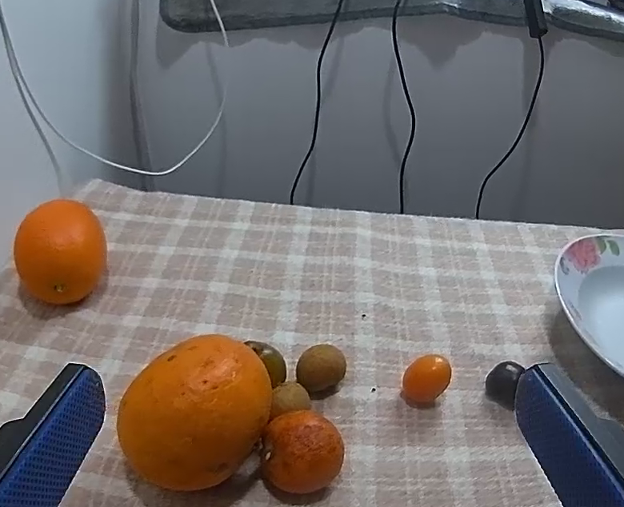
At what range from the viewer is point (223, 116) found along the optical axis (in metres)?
0.568

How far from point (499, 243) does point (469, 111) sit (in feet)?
0.740

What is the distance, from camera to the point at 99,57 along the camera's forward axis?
45.3 centimetres

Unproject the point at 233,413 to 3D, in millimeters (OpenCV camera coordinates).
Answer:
(-30, 62, 183)

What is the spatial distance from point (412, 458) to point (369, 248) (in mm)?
181

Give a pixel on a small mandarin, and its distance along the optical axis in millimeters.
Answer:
[301, 453], 198 millimeters

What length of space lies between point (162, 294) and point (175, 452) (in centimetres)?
15.9

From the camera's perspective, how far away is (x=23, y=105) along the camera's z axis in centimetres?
33.1

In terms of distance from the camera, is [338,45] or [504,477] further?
[338,45]

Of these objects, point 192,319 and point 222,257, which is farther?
point 222,257

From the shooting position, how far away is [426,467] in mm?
226

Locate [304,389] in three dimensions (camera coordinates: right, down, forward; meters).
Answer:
(-0.004, 0.070, 0.247)

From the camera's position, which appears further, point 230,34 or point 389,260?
point 230,34

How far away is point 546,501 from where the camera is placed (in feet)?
0.672

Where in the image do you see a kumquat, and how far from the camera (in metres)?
(425, 379), 0.252 metres

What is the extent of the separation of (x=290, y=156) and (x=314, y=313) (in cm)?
32.1

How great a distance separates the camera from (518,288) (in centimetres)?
34.7

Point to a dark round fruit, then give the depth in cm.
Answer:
(504,383), 25.6 cm

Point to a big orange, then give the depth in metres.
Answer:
(194, 413), 0.176 metres

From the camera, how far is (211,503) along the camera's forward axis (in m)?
0.203

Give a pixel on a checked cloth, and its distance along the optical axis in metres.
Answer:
[400, 268], 0.360 metres

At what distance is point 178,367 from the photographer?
7.39 inches
